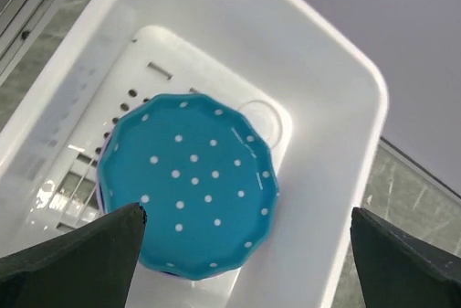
Distance from the jaw tips to the plate at pixel <184, 155> along the approach axis?
(A) 364 mm (B) 177 mm
-> (B)
For the next grasp on the plate at pixel <184, 155>, shift left or shift right?
(A) left (B) right
-> (A)
